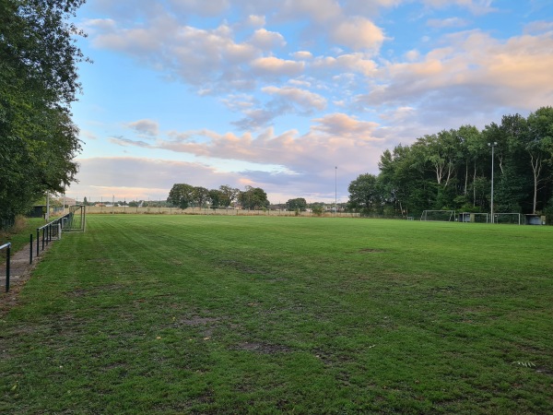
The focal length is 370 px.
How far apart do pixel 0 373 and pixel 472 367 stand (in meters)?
5.21

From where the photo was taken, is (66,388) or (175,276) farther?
(175,276)

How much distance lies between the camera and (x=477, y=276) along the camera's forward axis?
9.59 m

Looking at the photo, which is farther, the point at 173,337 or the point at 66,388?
the point at 173,337

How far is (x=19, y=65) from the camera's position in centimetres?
1316

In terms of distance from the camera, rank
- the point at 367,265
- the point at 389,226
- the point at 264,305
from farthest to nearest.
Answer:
1. the point at 389,226
2. the point at 367,265
3. the point at 264,305

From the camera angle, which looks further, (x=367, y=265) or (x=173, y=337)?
(x=367, y=265)

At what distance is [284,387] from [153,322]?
301 cm

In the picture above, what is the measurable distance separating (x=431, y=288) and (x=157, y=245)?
12.5 metres

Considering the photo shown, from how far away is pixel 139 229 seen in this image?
93.6ft

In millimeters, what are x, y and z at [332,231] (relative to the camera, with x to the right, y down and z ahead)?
(4208, 1773, 28000)

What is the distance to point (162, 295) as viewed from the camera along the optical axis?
25.0ft

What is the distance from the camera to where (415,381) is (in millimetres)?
3760

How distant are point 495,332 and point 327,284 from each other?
390cm

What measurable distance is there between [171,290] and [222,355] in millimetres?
3982

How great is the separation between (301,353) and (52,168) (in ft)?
61.9

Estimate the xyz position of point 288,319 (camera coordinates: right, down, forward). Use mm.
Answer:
(201, 1808, 5992)

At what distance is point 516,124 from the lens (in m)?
61.4

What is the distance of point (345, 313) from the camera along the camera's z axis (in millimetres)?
6312

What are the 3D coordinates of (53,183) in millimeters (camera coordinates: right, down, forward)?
(-15343, -1684, 25578)

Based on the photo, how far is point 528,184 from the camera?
58.9 m

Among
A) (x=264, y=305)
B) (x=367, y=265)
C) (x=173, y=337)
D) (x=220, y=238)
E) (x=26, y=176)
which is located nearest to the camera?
(x=173, y=337)

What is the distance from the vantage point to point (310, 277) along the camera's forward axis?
31.6ft
